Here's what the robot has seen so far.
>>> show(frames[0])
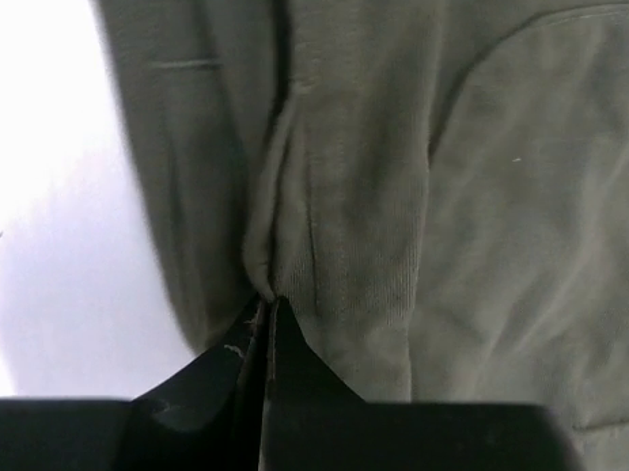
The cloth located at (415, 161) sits 134 mm from the camera.
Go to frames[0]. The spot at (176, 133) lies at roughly 122 mm from the camera.
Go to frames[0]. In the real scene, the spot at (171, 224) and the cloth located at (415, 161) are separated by 63 mm, point to point.
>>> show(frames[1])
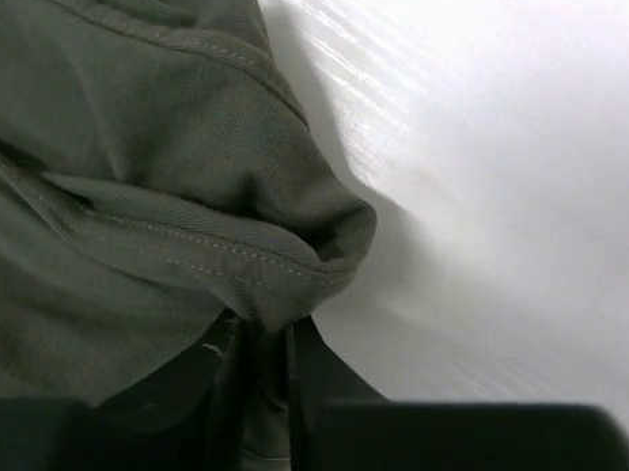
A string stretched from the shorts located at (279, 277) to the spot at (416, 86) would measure 63 mm.
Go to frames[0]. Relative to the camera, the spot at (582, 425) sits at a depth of 197 mm.
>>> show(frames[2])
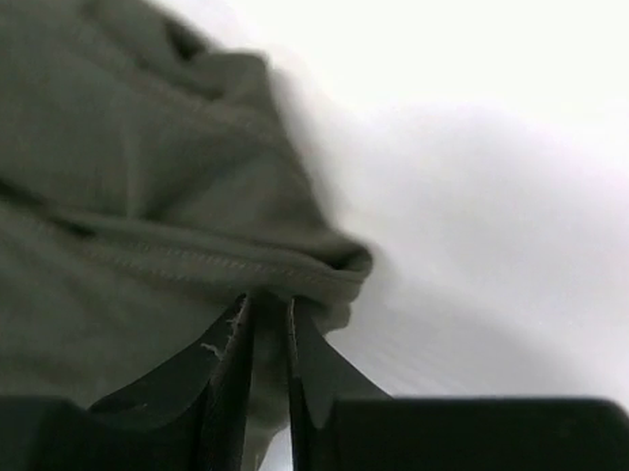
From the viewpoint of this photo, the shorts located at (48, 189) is 165 mm away.
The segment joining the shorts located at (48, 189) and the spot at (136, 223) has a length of 33 mm.
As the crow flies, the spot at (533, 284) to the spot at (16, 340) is 172 mm.
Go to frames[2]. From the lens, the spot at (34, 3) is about 154 mm away.
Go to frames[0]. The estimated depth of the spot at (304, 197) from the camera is 134 mm.
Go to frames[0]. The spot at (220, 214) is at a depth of 133 mm.
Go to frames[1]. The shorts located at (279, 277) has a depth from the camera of 123 mm.
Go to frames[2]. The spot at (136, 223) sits 158 mm from the camera.
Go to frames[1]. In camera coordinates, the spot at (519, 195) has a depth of 141 mm.
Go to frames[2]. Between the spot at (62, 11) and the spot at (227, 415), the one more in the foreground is the spot at (227, 415).
